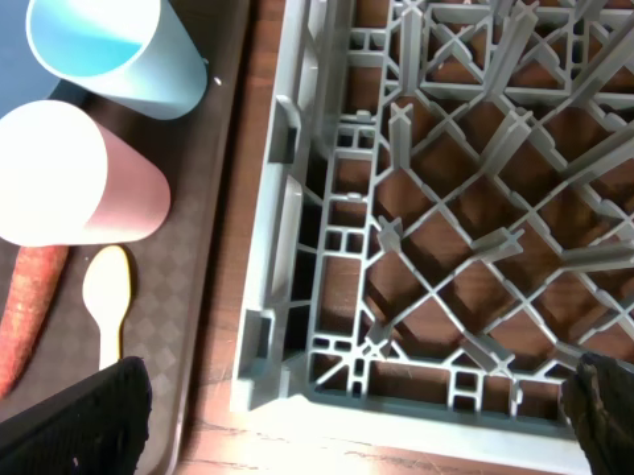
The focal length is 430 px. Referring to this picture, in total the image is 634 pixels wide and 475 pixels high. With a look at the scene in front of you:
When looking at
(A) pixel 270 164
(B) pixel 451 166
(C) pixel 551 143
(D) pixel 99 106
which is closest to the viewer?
(A) pixel 270 164

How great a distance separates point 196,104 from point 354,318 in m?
0.19

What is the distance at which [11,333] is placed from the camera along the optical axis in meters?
0.30

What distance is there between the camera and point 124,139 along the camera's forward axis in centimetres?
32.1

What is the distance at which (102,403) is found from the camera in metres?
0.08

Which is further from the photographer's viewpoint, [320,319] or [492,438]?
[320,319]

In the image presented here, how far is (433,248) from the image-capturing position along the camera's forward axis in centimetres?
27.4

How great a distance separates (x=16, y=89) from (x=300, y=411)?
1.043 ft

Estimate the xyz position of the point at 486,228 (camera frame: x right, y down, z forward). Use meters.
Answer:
(0.110, -0.006, 0.268)

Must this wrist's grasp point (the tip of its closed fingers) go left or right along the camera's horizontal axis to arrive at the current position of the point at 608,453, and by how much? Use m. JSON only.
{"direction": "right", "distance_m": 0.049}

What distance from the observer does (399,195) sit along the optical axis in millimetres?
280

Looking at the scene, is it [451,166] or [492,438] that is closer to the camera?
[492,438]

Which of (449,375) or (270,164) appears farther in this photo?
(449,375)

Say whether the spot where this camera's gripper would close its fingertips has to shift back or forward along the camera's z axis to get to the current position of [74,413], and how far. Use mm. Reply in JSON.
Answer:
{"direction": "back", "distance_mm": 20}

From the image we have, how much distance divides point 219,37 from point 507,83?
20.5cm

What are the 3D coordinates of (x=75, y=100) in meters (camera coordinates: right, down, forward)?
(-0.170, -0.097, 0.317)

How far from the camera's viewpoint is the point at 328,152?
0.876ft

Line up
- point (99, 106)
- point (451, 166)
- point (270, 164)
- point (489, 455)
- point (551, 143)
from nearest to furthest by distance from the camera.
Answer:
point (270, 164)
point (489, 455)
point (551, 143)
point (451, 166)
point (99, 106)

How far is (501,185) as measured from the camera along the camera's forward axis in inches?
10.23

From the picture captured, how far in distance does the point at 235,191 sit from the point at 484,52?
0.625ft

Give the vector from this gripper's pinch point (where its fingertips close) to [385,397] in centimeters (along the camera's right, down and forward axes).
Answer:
(3.5, 6.5, 16.8)

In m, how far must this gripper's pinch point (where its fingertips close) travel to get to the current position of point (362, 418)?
0.17

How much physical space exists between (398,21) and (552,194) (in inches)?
5.95

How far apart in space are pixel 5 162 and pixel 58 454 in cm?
22.3

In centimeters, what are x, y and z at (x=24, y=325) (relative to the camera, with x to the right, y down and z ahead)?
(-19.3, 5.8, 29.9)

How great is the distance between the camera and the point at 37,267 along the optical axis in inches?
11.62

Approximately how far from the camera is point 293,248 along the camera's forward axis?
223mm
